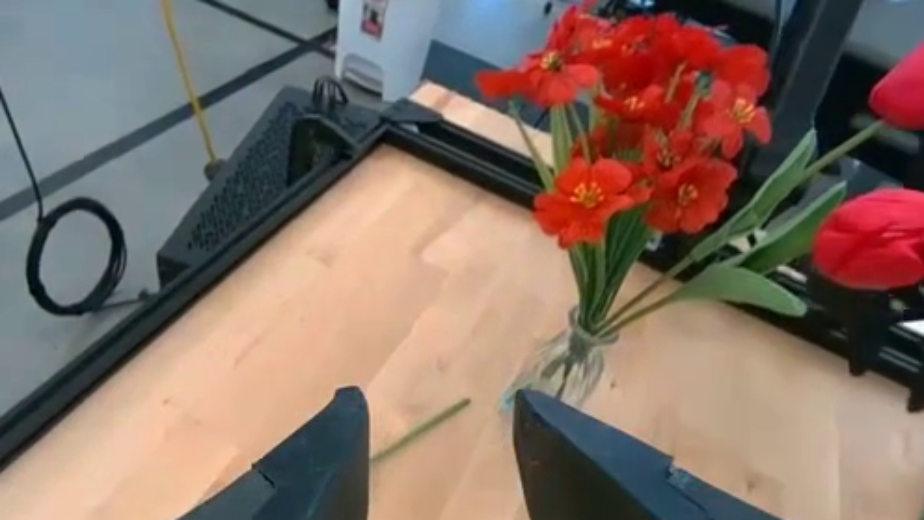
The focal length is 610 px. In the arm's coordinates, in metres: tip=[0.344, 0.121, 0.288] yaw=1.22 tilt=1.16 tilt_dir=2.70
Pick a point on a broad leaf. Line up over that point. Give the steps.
Broad leaf: at (727, 282)
Where the gripper would land: below the image
Gap right in the image ≈ 0.174 m
Gap up in the image ≈ 0.162 m
Image right, in the arm's axes = (cos(yaw), sin(yaw)) = (cos(1.22), sin(1.22)) = (0.344, 0.939)
Image up, in the arm's axes = (-sin(yaw), cos(yaw)) = (-0.939, 0.344)
Move = gap right · image right + gap up · image up = 0.174 · (0.344, 0.939) + 0.162 · (-0.939, 0.344) = (-0.092, 0.219) m
New position = tip + move = (0.344, 0.121) + (-0.092, 0.219) = (0.252, 0.340) m
Distance to move = √((-0.092)² + 0.219²) = 0.238 m
Lined up before moving (within 0.02 m)? 0.238 ≥ 0.02, so no
